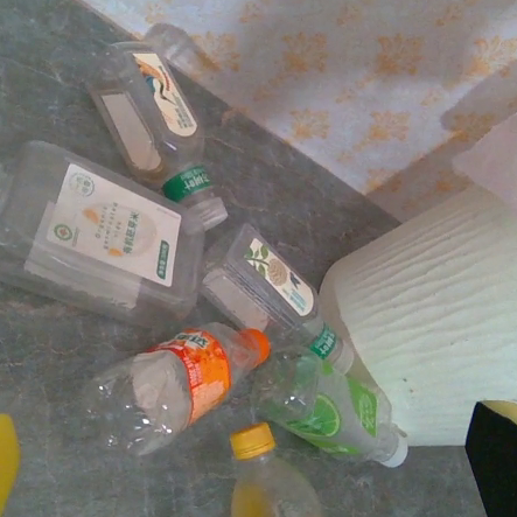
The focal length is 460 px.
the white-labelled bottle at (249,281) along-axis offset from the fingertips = 24.8 cm
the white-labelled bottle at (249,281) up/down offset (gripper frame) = down by 10.3 cm
